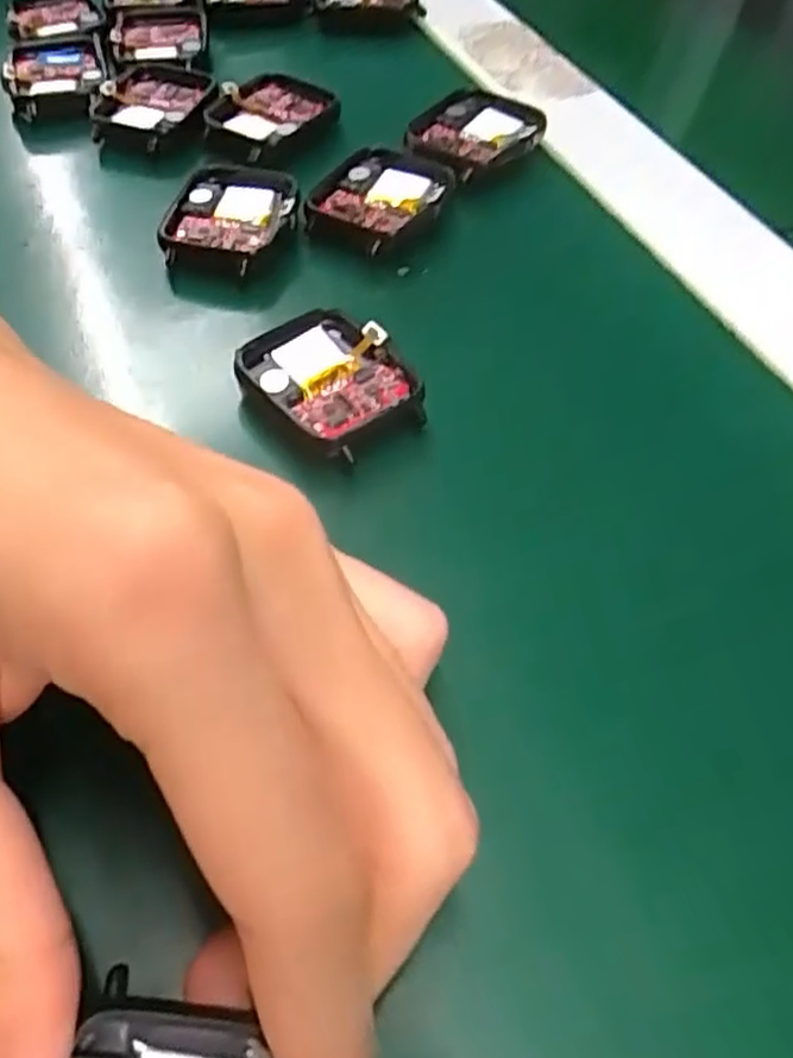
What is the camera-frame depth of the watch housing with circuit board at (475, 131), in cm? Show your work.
Opposite edges: (436, 102), (522, 158)
True span across the line of sight: about 3.5 cm
Span in the image = sqrt((522 - 436)^2 + (158 - 102)^2) = 103 px
Focal length: about 810 px
Distance from the camera = focal length * true span / span in the image = 810 * 3.5 / 103 = 27.5 cm
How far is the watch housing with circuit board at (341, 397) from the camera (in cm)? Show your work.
Opposite edges: (252, 408), (389, 335)
True span across the line of sight: about 4.0 cm
Span in the image = sqrt((389 - 252)^2 + (408 - 335)^2) = 155 px
Distance from the camera = focal length * true span / span in the image = 810 * 4.0 / 155 = 20.9 cm
